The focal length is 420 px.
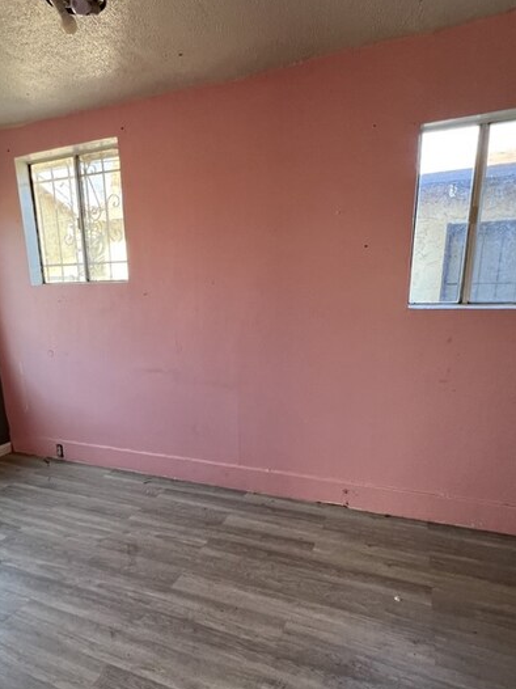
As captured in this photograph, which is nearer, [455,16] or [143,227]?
[455,16]

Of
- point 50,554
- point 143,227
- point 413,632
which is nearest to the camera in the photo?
point 413,632

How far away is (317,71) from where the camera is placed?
8.31 feet

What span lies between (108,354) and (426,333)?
2.18 meters

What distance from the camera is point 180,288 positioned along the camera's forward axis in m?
2.92

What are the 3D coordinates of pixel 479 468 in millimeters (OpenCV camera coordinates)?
(1213, 721, 2483)

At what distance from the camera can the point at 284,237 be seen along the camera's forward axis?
268cm

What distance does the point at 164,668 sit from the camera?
1.44 meters

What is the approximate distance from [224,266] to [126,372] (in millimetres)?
1104

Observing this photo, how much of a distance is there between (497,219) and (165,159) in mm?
1940

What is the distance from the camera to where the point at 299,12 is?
2092 millimetres

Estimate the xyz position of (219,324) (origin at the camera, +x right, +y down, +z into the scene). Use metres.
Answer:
(-0.28, -0.11, 2.87)

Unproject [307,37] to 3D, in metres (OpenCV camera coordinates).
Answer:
(0.20, -1.45, 2.30)

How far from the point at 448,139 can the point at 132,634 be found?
9.33 feet

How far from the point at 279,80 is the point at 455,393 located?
1.99 m

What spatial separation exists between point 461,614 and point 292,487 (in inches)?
47.2

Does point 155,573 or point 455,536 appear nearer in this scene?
point 155,573

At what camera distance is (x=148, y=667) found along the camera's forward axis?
1.44 meters

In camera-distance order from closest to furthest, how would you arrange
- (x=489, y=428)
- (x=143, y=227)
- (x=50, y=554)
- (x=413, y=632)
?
1. (x=413, y=632)
2. (x=50, y=554)
3. (x=489, y=428)
4. (x=143, y=227)

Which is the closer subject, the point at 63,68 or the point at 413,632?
the point at 413,632

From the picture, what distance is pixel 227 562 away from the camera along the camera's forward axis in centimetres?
210

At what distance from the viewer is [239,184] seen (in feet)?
8.95

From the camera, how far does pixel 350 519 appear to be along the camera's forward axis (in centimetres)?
257
